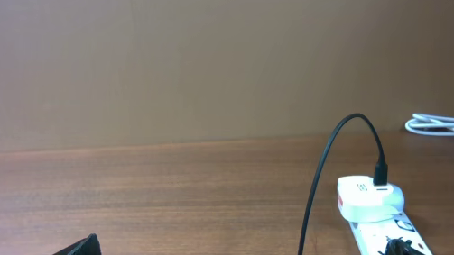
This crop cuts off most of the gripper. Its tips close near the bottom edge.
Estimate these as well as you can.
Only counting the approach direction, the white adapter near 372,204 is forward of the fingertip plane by 7.8 in.
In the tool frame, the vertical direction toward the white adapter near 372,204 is down.
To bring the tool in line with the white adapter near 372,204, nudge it right.
